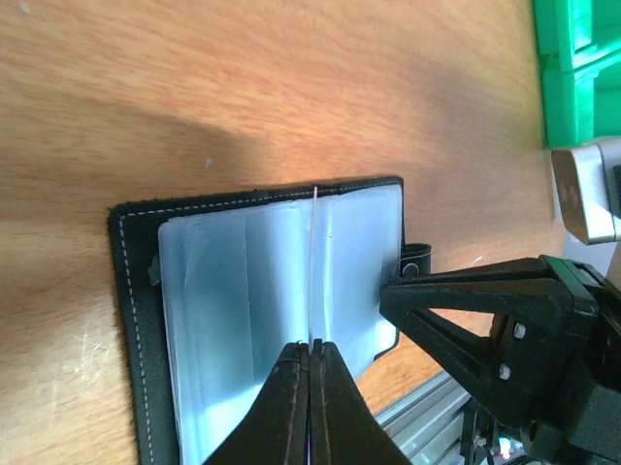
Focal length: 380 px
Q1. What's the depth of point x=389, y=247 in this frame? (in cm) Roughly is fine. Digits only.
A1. 20

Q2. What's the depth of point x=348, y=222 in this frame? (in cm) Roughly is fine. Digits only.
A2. 17

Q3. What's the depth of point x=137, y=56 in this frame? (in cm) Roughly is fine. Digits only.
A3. 11

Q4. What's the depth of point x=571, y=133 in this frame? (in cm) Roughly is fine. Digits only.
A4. 39

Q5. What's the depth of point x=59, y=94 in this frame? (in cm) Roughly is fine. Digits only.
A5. 10

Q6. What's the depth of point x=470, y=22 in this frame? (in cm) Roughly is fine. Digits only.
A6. 26

